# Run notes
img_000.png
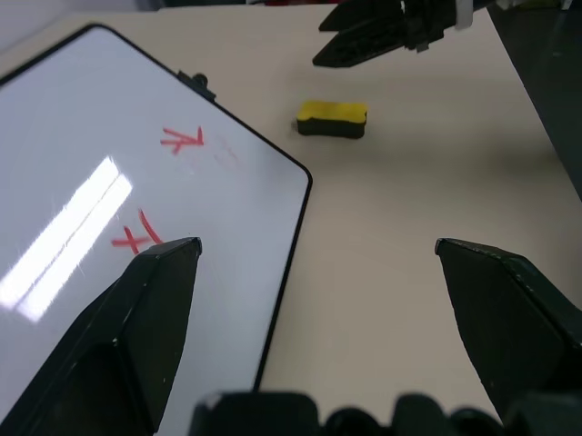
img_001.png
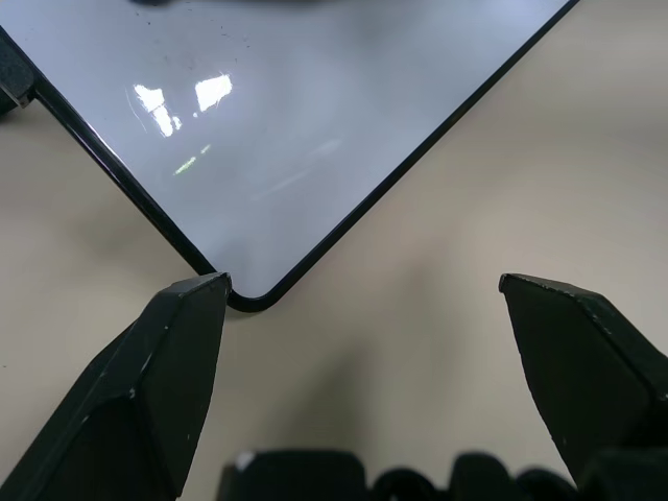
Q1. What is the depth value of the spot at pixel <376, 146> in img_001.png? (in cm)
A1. Around 16.5 centimetres.

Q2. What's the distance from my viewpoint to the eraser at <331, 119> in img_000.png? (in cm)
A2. Around 33.9 centimetres.

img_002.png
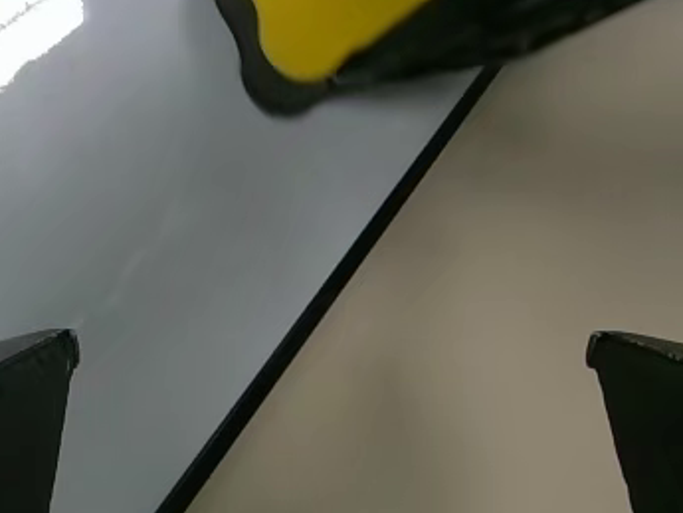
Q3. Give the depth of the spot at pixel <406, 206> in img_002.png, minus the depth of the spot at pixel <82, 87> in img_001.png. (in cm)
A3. 7.7 centimetres.

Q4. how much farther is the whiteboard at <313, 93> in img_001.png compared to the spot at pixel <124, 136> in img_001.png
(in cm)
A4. Around 3.0 centimetres.

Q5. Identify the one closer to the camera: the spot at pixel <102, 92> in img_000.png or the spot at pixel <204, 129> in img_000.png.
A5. The spot at pixel <102, 92> in img_000.png.

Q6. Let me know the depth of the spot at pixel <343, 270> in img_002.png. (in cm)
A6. Around 17.6 centimetres.

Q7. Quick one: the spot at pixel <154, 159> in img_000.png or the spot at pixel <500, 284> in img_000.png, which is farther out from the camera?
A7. The spot at pixel <154, 159> in img_000.png.

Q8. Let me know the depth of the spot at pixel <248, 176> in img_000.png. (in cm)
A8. Around 26.1 centimetres.

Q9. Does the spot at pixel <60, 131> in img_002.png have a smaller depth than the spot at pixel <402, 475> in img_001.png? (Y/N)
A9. N.

